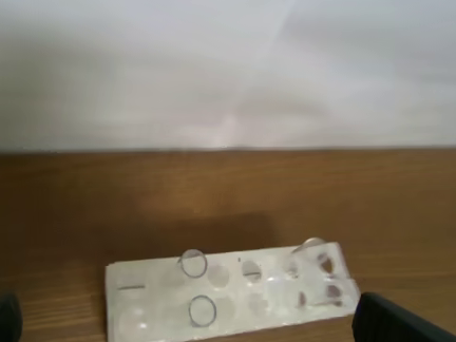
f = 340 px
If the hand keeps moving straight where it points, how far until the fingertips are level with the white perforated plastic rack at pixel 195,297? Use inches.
Approx. 3.9 in.
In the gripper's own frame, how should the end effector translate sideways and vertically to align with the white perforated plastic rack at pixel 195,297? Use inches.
0.1 in to the right, 3.6 in down.
